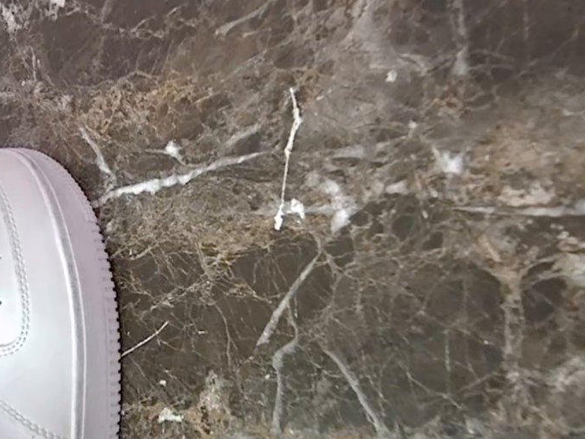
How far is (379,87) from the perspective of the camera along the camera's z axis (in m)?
0.233

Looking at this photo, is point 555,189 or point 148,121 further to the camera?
point 148,121

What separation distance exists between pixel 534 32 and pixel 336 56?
0.225ft

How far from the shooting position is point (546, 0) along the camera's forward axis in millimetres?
212

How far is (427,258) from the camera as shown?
0.219 metres

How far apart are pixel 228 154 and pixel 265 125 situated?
0.021 m

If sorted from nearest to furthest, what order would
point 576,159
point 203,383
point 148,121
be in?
point 576,159 → point 203,383 → point 148,121

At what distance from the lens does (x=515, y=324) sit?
0.207 meters

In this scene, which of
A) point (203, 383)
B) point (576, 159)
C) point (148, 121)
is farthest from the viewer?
point (148, 121)

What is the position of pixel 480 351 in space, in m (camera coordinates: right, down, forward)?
(0.062, 0.043, 0.210)

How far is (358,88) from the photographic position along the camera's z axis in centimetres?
23.6

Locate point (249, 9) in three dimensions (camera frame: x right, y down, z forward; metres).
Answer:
(-0.021, -0.086, 0.260)

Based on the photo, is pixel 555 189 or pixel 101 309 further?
pixel 101 309

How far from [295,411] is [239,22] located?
16.0 cm

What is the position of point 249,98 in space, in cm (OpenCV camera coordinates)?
(-2.1, -4.9, 25.7)

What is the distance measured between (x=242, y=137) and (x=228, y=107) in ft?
0.051

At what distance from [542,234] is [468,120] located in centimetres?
4.4

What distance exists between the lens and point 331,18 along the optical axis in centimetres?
24.3

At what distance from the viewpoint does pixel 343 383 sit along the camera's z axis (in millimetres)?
228

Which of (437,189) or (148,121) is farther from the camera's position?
(148,121)

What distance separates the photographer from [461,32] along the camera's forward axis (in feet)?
0.728

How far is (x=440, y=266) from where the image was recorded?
0.218 m

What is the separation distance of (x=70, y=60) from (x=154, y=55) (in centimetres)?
6.0
